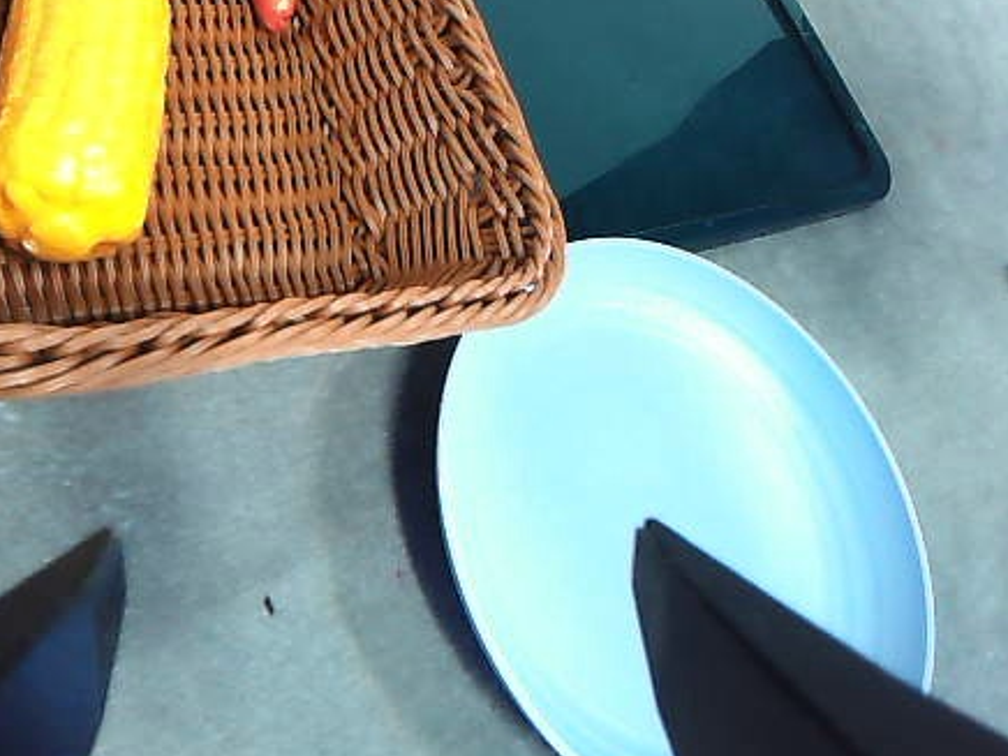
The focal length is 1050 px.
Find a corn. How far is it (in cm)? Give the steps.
Position in the image: (84, 52)
Edge pixels: (0, 54), (162, 82)
Span in the image = √((162 - 0)² + (82 - 54)²) = 164 px
True span ≈ 4.3 cm
Depth = focal length × true span / span in the image = 1050 × 4.3 / 164 = 27.5 cm
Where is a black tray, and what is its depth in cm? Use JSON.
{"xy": [697, 121], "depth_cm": 47.9}
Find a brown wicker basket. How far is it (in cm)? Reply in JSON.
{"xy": [352, 195], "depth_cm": 35.9}
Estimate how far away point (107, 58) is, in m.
0.29
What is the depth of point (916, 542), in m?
0.39
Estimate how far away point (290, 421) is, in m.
0.33
